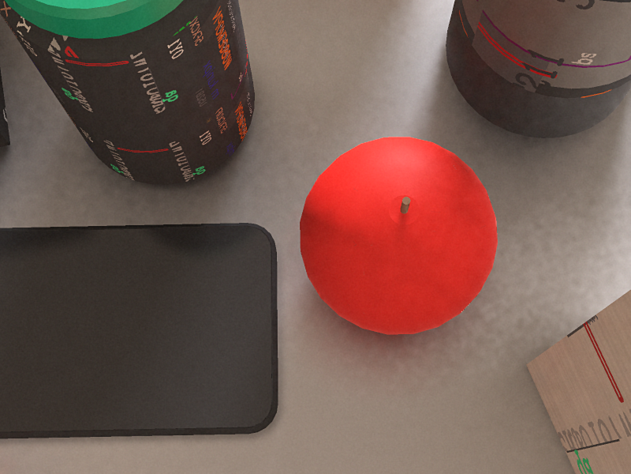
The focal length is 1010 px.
Determine the additional camera distance of the spot at pixel <345, 184> over the spot at pixel <98, 61>.
A: 2.0 inches B: 1.2 inches
A
Could you estimate how far the spot at pixel <410, 217> is from the camera?
A: 12.6 inches B: 6.8 inches C: 3.7 inches
A
Tell me how far it is between the spot at pixel <627, 235> and the spot at pixel <410, 217>.
A: 2.9 inches B: 4.3 inches
B
what depth is the spot at pixel <529, 357> at
A: 14.6 inches B: 7.5 inches
A
From where this photo was taken, how far away is the spot at pixel <627, 235>?
A: 15.0 inches B: 24.9 inches
A
Distance of the spot at pixel <493, 12> from the lens?
A: 6.3 inches B: 12.9 inches
B
Let me know the depth of the spot at pixel <364, 190>.
A: 5.9 inches B: 1.3 inches C: 2.7 inches D: 12.7 inches
D
